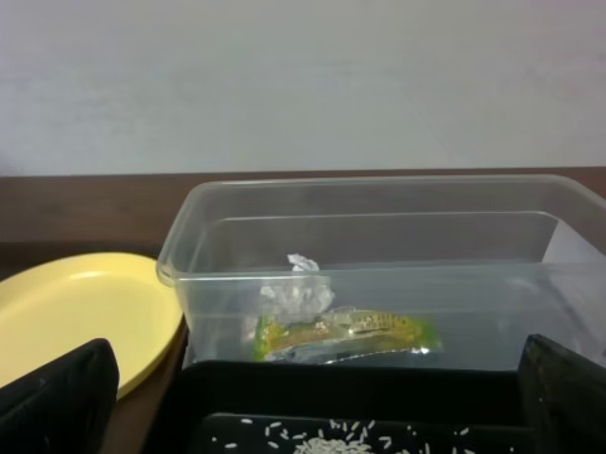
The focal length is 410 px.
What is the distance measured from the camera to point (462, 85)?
1.835 feet

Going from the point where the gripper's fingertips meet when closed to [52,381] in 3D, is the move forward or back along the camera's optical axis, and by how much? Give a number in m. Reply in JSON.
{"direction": "back", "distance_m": 0.023}

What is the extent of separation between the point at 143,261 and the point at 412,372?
0.866 feet

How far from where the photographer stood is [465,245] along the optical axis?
0.374 m

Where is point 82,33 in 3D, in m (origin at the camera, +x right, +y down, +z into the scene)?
(-0.284, -0.250, 0.527)

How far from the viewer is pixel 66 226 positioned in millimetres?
498

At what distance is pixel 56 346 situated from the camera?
324 millimetres

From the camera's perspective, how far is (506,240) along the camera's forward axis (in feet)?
1.210

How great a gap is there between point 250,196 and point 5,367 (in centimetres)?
22.3

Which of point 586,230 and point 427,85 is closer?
point 586,230

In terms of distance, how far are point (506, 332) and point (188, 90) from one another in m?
0.489

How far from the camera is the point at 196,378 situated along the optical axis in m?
0.257

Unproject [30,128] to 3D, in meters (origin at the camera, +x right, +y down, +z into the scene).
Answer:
(-0.393, -0.143, 0.593)

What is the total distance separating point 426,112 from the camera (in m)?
0.581

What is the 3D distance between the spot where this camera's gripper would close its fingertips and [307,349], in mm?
192

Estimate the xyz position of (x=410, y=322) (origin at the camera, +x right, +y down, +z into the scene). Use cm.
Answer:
(7.5, 6.6, 28.3)

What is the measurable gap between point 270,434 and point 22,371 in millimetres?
195

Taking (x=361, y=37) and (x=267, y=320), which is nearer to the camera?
(x=267, y=320)

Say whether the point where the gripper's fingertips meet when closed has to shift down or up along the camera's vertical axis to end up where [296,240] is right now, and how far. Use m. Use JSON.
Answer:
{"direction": "up", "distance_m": 0.023}

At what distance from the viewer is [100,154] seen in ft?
2.017

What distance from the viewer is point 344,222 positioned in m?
0.358

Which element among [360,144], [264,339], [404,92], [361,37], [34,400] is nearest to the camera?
[34,400]

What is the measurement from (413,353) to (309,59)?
0.412 meters

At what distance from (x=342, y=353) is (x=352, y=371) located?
0.098 ft

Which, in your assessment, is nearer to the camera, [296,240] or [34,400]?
[34,400]

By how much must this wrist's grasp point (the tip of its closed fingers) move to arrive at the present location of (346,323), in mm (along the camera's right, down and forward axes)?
(29, 31, 185)

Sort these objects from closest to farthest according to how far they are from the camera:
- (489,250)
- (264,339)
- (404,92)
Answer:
1. (264,339)
2. (489,250)
3. (404,92)
